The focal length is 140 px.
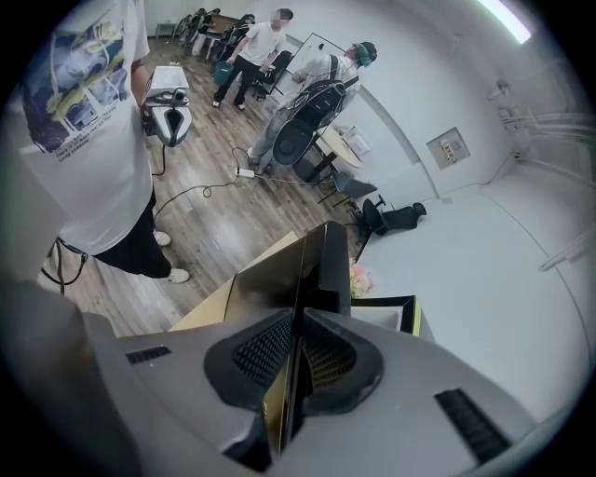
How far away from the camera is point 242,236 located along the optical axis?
4.354 feet

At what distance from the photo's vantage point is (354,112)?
1872 mm

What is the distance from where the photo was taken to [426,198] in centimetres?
187.2

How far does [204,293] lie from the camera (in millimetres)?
989

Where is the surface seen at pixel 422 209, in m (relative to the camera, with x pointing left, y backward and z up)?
(-1.888, -1.739, 0.456)

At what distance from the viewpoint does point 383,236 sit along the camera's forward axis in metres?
2.261

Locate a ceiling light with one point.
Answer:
(503,19)

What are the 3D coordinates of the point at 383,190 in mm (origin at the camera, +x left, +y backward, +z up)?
(-1550, -2309, 892)

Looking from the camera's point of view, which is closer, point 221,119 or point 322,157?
point 221,119

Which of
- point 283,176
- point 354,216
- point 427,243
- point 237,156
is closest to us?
point 427,243

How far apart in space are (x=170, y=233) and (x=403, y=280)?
2.199 m

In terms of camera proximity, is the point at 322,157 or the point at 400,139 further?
the point at 322,157

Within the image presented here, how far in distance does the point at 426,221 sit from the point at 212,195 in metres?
2.778

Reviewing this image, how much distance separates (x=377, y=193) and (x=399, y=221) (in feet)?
2.373

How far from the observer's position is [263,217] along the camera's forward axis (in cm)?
151.7

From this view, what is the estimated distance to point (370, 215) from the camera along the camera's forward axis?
83.53 inches

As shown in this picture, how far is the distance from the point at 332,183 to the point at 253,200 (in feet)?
5.558

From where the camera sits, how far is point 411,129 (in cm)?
149.4
